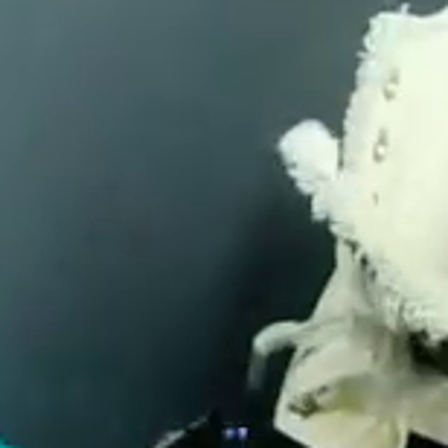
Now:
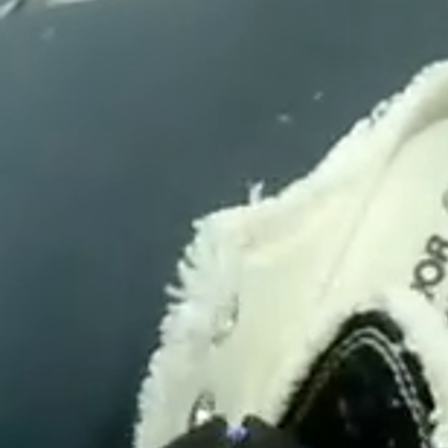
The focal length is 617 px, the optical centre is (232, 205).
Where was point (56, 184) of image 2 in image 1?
[188, 64]
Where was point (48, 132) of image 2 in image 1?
[173, 23]
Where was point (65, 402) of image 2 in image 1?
[214, 236]
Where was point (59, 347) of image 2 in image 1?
[205, 193]
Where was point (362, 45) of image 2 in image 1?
out of view
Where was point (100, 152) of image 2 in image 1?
[226, 37]
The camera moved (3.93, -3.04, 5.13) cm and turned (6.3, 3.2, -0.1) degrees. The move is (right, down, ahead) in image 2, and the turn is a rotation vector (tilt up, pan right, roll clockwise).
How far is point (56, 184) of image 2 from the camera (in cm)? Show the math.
Match in image 1: (188, 64)
Lens distortion: too large to triangulate
Depth by eye ≈ 27.8 cm
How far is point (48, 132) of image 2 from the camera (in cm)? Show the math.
Match in image 1: (173, 23)
Lens distortion: too large to triangulate
Depth by eye ≈ 30.0 cm
